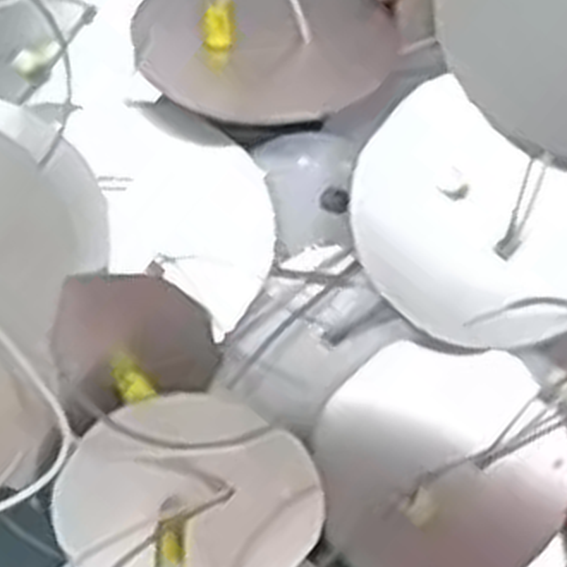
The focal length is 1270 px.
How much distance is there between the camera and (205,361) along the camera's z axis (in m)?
0.363

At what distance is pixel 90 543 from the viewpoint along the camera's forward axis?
0.363 meters

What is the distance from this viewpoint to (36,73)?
1.228 ft

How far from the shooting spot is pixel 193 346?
36.3 cm

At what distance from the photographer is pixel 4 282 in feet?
1.063

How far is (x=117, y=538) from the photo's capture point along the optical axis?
1.194 feet

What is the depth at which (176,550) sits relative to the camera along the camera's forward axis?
360 millimetres
